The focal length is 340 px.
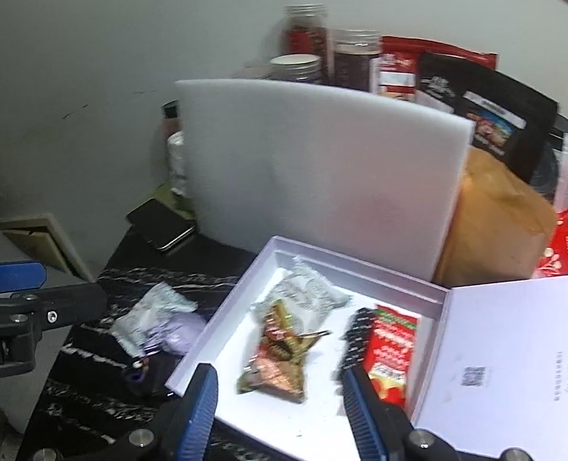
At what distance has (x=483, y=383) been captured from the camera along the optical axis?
8.71 inches

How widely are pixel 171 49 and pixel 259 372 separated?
1.714 ft

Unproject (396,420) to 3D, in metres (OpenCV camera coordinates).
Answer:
(0.031, 0.050, 0.077)

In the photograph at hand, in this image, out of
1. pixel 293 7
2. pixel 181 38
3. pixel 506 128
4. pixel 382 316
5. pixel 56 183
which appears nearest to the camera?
pixel 506 128

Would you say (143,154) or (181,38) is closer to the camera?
(181,38)

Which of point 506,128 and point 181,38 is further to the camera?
point 181,38

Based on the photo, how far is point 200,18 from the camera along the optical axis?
45.9 centimetres

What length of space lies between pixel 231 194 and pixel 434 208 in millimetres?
252

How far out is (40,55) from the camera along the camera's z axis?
51.0 cm

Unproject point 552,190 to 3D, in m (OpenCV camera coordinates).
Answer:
(0.298, -0.058, 0.289)

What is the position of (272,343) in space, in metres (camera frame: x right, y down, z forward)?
(-0.011, 0.105, 0.303)

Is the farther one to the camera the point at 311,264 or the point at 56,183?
the point at 56,183

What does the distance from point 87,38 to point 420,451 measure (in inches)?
28.64

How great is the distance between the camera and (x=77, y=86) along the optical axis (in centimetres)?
55.8

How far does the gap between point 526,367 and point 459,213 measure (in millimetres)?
164

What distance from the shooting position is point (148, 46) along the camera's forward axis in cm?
49.8

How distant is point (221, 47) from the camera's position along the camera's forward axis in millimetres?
489

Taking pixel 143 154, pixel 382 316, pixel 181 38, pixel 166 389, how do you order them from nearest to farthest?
pixel 166 389
pixel 382 316
pixel 181 38
pixel 143 154

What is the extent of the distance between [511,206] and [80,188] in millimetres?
875

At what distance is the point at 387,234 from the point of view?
34.3 centimetres

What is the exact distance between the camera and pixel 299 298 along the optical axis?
0.362 m

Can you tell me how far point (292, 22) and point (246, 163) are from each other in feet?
0.750

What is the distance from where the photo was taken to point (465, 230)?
314 mm
